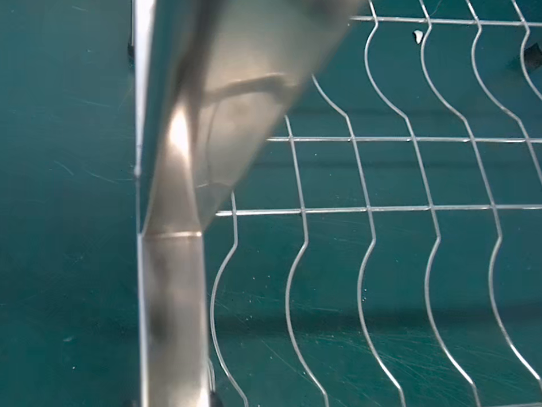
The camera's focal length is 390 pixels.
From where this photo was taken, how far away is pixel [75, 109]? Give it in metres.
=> ~0.217 meters
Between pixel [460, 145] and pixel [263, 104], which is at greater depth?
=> Pixel [460, 145]
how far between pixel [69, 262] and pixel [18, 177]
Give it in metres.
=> ~0.057 meters
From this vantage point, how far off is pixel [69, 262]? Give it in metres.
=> ~0.192 meters
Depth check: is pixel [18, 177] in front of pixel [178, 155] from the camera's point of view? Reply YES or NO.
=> NO
